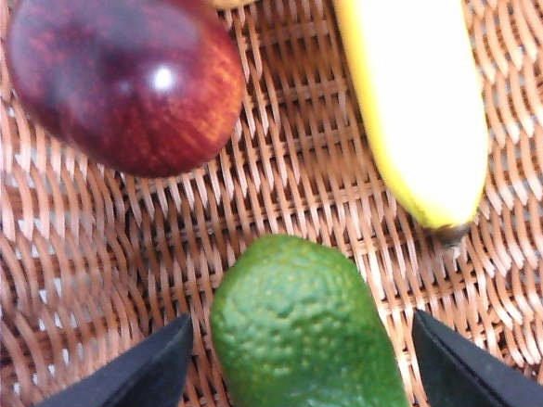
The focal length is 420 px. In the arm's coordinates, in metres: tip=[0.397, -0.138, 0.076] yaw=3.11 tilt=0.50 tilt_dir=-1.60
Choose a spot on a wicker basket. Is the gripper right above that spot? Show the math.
Wicker basket: pixel (305, 176)
Going straight down, the gripper lands at: (307, 324)
Offset right in the image ≈ -0.001 m
Offset up in the image ≈ 0.054 m
Image right, in the arm's axes = (cos(yaw), sin(yaw)) = (cos(3.11), sin(3.11)) = (-1.000, 0.032)
Image up, in the arm's axes = (-sin(yaw), cos(yaw)) = (-0.032, -1.000)
Move = offset right · image right + offset up · image up = -0.001 · (-1.000, 0.032) + 0.054 · (-0.032, -1.000) = (-0.001, -0.054) m
Goal = tip + move = (0.397, -0.138) + (-0.001, -0.054) = (0.396, -0.192) m
Distance to move = √((-0.001)² + (-0.054)²) = 0.054 m
Lined up (within 0.02 m)? 0.054 ≥ 0.02, so no
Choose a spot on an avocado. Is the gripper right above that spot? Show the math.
Avocado: pixel (305, 353)
Going straight down, the gripper lands at: (307, 324)
Offset right in the image ≈ -0.001 m
Offset up in the image ≈ -0.007 m
Image right, in the arm's axes = (cos(yaw), sin(yaw)) = (cos(3.11), sin(3.11)) = (-1.000, 0.032)
Image up, in the arm's axes = (-sin(yaw), cos(yaw)) = (-0.032, -1.000)
Move = offset right · image right + offset up · image up = -0.001 · (-1.000, 0.032) + (-0.007) · (-0.032, -1.000) = (0.001, 0.007) m
Goal = tip + move = (0.397, -0.138) + (0.001, 0.007) = (0.398, -0.131) m
Distance to move = √(0.001² + 0.007²) = 0.007 m
Lined up (within 0.02 m)? 0.007 < 0.02, so yes
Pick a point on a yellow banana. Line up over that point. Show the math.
Yellow banana: pixel (417, 102)
Going straight down, the gripper lands at: (307, 324)
Offset right in the image ≈ 0.035 m
Offset up in the image ≈ 0.068 m
Image right, in the arm's axes = (cos(yaw), sin(yaw)) = (cos(3.11), sin(3.11)) = (-1.000, 0.032)
Image up, in the arm's axes = (-sin(yaw), cos(yaw)) = (-0.032, -1.000)
Move = offset right · image right + offset up · image up = 0.035 · (-1.000, 0.032) + 0.068 · (-0.032, -1.000) = (-0.037, -0.067) m
Goal = tip + move = (0.397, -0.138) + (-0.037, -0.067) = (0.360, -0.205) m
Distance to move = √((-0.037)² + (-0.067)²) = 0.077 m
Lined up before the move (within 0.02 m)? 0.077 ≥ 0.02, so no
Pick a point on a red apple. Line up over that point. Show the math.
Red apple: pixel (121, 83)
Going straight down, the gripper lands at: (307, 324)
Offset right in the image ≈ -0.049 m
Offset up in the image ≈ 0.063 m
Image right, in the arm's axes = (cos(yaw), sin(yaw)) = (cos(3.11), sin(3.11)) = (-1.000, 0.032)
Image up, in the arm's axes = (-sin(yaw), cos(yaw)) = (-0.032, -1.000)
Move = offset right · image right + offset up · image up = -0.049 · (-1.000, 0.032) + 0.063 · (-0.032, -1.000) = (0.047, -0.065) m
Goal = tip + move = (0.397, -0.138) + (0.047, -0.065) = (0.444, -0.203) m
Distance to move = √(0.047² + (-0.065)²) = 0.080 m
Lined up before the move (within 0.02 m)? 0.080 ≥ 0.02, so no
